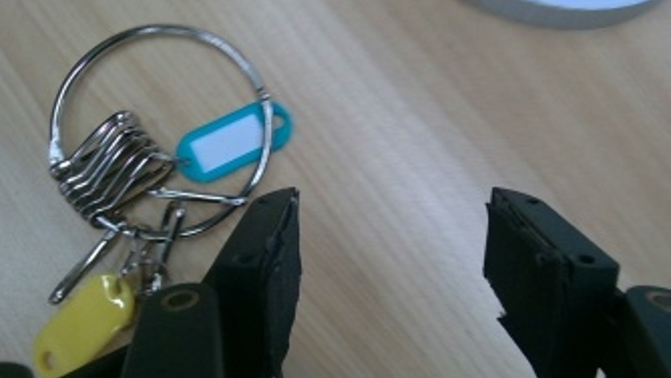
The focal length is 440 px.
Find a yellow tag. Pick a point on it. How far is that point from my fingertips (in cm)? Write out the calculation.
Where the fingertips would meet: at (391, 230), depth ≈ 11.2 cm
Yellow tag: at (95, 312), depth ≈ 15.2 cm
Ahead = object depth − fingertip depth = 15.2 − 11.2 = 4.0 cm
Right of the fingertips ≈ -10.0 cm
Down from the fingertips ≈ 3.2 cm
Straight-line distance = √(ahead² + right² + down²) = √(4.0² + (-10.0)² + 3.2²) = 11.2 cm
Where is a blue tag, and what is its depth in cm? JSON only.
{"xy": [219, 147], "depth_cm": 17.4}
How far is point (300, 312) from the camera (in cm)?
17.0
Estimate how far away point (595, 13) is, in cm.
18.9
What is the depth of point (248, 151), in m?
0.175
